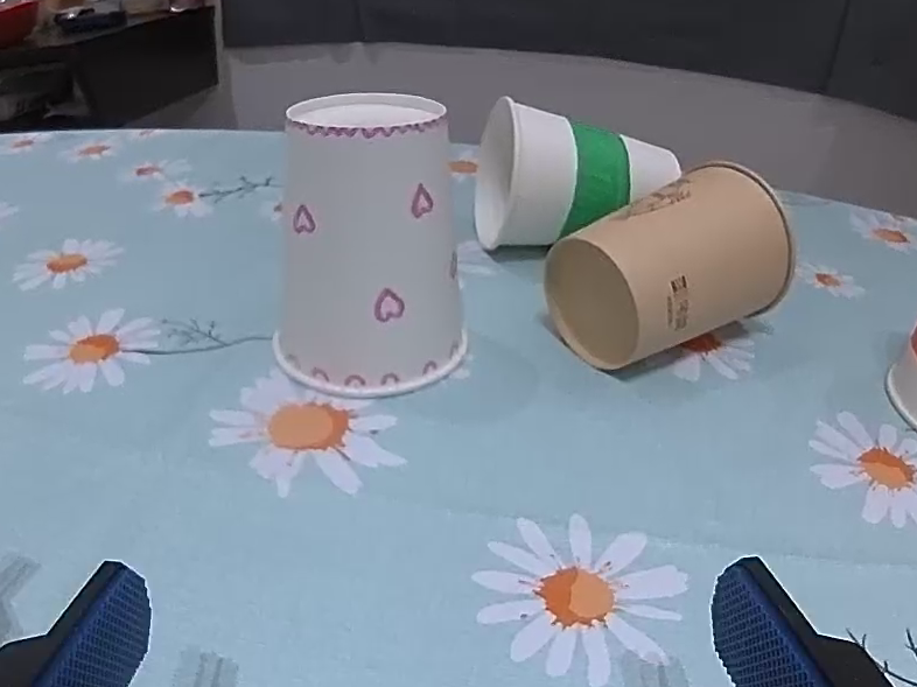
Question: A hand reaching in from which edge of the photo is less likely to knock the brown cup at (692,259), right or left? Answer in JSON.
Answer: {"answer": "left"}

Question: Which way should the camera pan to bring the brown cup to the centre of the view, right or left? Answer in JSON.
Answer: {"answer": "right"}

